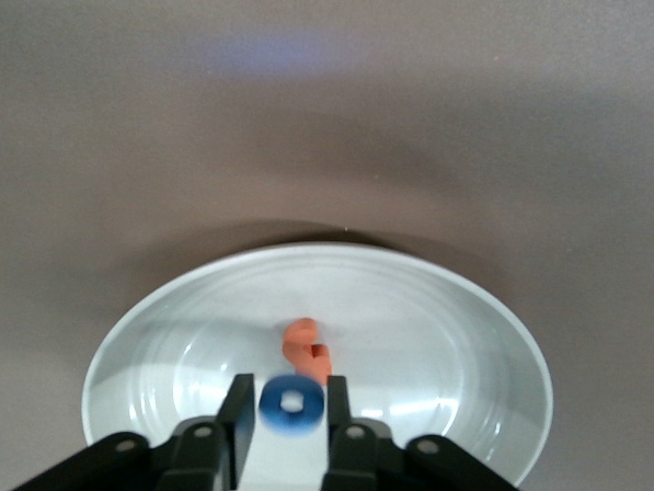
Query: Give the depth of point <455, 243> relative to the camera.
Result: 167 mm
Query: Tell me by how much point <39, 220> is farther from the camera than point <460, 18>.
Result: 27 mm
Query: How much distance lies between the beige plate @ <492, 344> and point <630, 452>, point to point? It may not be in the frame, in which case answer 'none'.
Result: 131 mm
